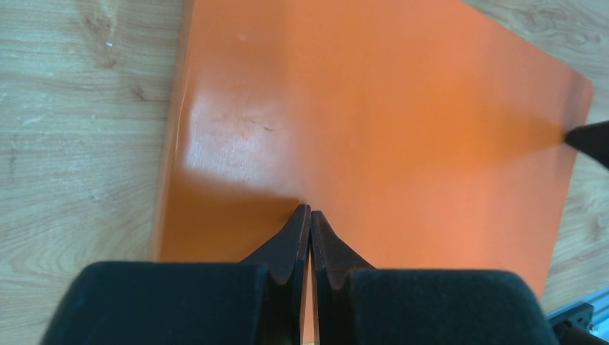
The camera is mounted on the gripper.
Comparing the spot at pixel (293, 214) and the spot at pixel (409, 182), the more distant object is the spot at pixel (409, 182).
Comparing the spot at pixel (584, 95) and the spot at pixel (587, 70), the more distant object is the spot at pixel (587, 70).
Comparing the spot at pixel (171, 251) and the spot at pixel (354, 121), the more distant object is the spot at pixel (354, 121).
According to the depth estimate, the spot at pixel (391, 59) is 0.158 m from the camera.
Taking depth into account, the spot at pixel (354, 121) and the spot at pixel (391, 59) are 0.038 m apart.
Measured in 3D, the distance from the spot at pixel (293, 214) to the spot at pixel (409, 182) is 0.079 m.
